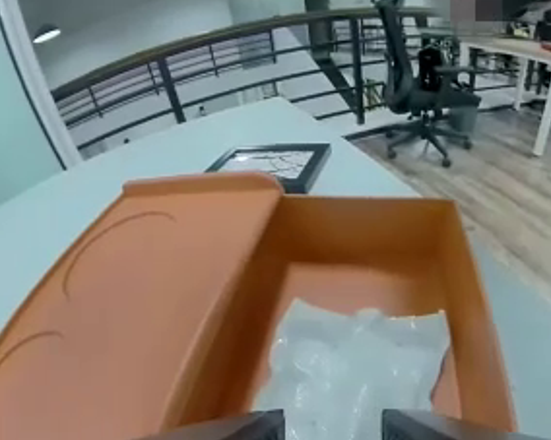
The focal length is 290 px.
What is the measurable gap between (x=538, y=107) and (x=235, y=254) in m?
3.875

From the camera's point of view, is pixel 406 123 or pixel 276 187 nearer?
pixel 276 187

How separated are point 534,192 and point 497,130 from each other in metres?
1.004

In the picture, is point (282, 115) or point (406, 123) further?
point (406, 123)

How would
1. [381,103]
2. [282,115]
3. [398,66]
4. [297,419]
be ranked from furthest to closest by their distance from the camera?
[381,103] > [398,66] > [282,115] > [297,419]

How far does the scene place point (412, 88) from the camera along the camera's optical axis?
165.7cm

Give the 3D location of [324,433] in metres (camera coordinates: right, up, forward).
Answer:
(0.020, -0.100, 0.115)

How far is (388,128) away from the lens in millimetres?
2226

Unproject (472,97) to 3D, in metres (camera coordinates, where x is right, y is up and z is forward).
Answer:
(1.273, 0.874, 1.649)

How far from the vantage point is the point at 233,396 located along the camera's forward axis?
14.1cm

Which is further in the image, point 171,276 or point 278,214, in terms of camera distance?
point 278,214

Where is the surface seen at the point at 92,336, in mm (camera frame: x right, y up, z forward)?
(-93, -54, 132)

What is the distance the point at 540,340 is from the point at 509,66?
13.296 ft

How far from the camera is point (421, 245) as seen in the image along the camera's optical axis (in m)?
0.189

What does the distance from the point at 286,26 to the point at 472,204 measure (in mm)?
1724

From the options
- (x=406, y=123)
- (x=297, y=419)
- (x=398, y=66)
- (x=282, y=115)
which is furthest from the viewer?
(x=406, y=123)

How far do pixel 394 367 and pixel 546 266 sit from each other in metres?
1.371

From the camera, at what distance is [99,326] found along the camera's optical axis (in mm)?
136

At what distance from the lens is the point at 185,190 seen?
22.2 cm

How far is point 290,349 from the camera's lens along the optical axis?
154 mm

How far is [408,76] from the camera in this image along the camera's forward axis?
65.17 inches

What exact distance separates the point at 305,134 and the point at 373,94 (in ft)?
7.434

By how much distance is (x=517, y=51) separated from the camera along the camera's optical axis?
158.9 cm
